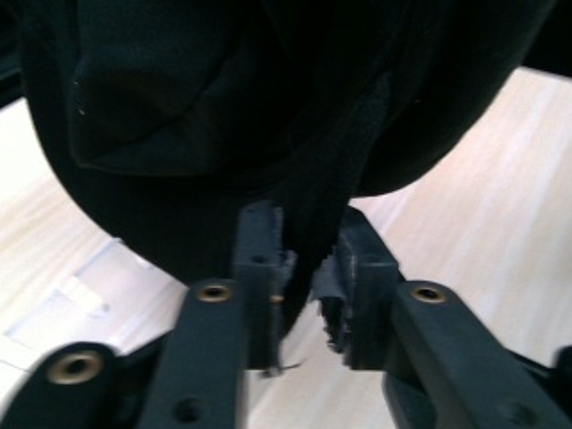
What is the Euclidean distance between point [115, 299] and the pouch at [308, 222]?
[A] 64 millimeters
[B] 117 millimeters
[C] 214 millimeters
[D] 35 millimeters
[C]
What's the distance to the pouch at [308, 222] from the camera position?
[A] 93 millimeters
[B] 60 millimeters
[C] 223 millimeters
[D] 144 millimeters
[A]
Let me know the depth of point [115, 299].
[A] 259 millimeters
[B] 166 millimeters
[A]
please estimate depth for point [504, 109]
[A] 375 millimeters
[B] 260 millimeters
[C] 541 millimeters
[A]
